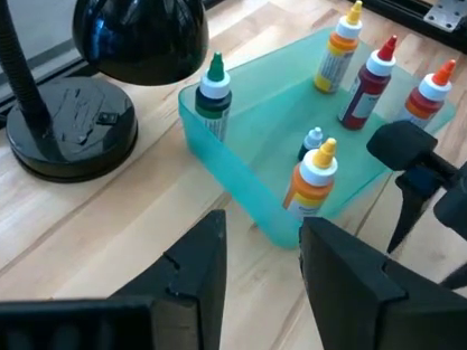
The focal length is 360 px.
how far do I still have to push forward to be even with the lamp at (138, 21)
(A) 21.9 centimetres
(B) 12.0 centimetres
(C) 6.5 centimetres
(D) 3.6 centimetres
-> A
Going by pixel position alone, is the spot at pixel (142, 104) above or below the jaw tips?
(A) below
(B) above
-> B
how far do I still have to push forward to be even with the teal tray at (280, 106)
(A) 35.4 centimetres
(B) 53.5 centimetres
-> A
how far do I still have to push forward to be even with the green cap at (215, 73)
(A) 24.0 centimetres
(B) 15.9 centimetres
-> A
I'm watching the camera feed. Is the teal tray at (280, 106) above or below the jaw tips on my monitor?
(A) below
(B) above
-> B
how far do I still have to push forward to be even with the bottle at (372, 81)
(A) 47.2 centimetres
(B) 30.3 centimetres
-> B
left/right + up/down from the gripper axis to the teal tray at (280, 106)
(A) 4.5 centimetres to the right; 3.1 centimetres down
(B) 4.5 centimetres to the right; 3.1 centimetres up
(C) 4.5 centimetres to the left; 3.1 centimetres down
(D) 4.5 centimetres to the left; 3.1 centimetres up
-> A
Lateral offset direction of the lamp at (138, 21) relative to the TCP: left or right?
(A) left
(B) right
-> A
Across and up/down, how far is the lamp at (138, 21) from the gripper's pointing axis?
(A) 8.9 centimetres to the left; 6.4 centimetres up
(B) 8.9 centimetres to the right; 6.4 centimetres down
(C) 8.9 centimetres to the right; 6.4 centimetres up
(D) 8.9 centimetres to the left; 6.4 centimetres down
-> A
